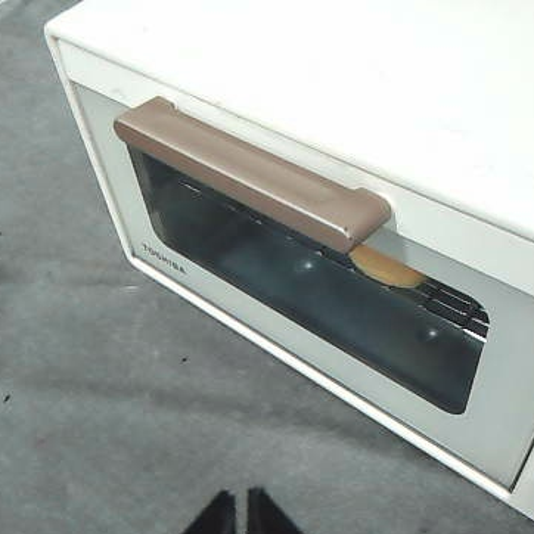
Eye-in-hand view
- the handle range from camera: 24.9 centimetres
